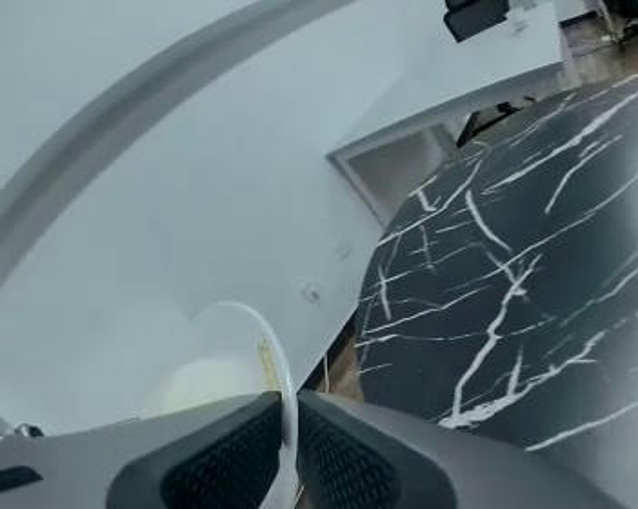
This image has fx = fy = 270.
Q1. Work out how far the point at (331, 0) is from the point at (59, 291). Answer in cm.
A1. 199.1 centimeters.

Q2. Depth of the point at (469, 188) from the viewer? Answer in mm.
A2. 462 millimeters.

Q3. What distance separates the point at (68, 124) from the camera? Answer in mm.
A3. 591 millimeters.

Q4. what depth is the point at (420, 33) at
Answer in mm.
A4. 1756 millimeters.

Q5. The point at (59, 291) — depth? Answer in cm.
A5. 69.3 centimeters.

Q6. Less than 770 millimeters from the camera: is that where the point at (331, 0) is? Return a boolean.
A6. False

